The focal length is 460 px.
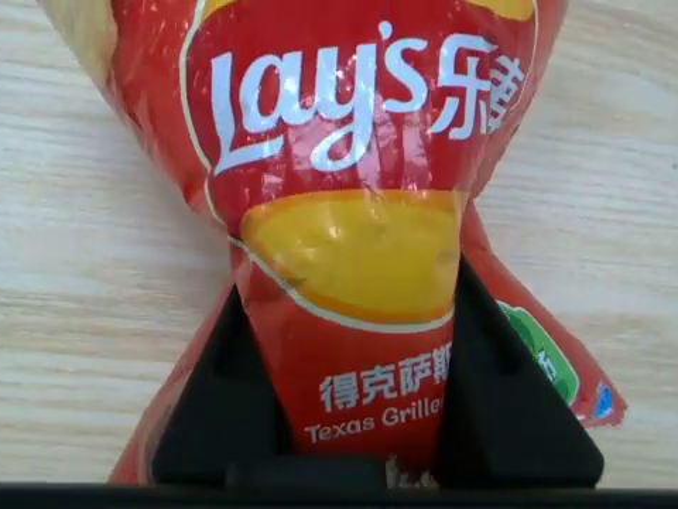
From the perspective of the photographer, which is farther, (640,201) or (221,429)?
(640,201)

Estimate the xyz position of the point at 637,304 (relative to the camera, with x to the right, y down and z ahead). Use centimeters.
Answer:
(13.8, 2.3, 22.0)

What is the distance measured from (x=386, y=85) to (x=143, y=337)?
0.521 feet

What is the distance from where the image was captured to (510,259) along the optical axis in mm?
214

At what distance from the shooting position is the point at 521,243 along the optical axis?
21.6 cm

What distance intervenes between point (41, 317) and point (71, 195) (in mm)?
51

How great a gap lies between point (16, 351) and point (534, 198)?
0.233 m

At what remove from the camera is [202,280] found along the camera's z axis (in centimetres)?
19.2

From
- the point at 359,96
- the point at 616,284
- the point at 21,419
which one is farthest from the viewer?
the point at 616,284

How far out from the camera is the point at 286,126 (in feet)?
0.212

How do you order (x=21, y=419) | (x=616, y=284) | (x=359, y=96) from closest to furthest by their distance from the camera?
(x=359, y=96)
(x=21, y=419)
(x=616, y=284)

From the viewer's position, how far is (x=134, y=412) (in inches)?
7.17

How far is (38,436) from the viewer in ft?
0.578

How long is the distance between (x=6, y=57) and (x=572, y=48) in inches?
10.31

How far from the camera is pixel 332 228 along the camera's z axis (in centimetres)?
6.5

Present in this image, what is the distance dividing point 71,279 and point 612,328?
237 mm

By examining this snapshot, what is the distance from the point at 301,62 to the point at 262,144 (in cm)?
1.3

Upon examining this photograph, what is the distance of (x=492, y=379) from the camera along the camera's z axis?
78mm

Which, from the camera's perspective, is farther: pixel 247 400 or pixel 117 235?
pixel 117 235

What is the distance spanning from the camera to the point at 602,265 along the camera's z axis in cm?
22.0

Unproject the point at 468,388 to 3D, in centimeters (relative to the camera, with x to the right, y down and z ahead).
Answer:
(2.1, 2.2, 7.5)

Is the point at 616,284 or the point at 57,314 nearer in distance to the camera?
the point at 57,314

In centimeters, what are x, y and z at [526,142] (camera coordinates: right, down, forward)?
(8.8, -5.3, 22.2)
